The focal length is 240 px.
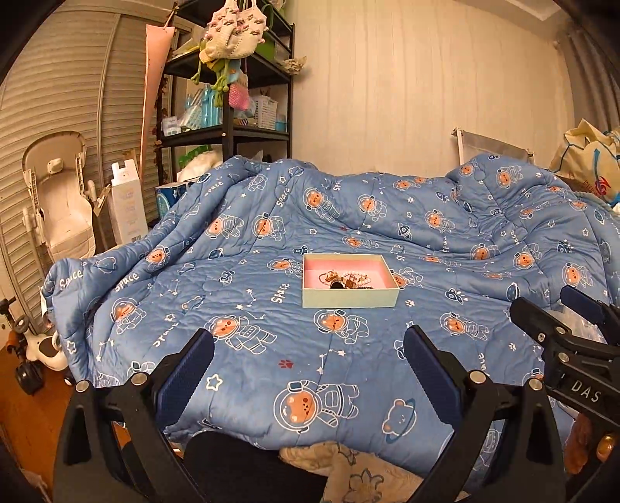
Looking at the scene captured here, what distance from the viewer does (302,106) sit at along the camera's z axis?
4.729 feet

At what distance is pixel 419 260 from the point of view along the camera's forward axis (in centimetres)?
63.5

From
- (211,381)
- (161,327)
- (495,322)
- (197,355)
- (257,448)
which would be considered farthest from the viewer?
(495,322)

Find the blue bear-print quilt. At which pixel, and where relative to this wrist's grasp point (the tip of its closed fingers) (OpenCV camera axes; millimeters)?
(240,294), offset (-148, 39, 369)

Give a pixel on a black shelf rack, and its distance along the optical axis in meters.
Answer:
(229, 101), 0.781 meters

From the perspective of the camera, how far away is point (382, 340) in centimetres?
38.8

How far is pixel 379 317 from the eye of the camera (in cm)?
44.5

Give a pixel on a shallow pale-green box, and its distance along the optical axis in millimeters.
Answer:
(351,297), 466 millimeters

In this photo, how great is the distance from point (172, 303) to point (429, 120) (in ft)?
5.51

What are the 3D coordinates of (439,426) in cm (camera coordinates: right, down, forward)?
(17.2, 22.0, 22.2)

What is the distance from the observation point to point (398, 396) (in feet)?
0.90

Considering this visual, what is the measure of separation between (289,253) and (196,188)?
0.40 m

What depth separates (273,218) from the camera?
2.362 feet

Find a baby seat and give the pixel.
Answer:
[62, 197]

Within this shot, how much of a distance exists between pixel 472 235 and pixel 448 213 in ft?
0.41

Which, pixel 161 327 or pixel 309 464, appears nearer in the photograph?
pixel 309 464

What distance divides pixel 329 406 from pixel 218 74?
1.17m

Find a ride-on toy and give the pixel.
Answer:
[35,352]

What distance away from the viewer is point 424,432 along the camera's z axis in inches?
8.59

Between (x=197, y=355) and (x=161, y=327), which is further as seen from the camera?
(x=161, y=327)

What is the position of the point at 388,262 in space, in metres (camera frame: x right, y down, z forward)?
(0.214, 0.005, 0.621)

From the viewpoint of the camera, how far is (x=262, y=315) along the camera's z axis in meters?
0.44
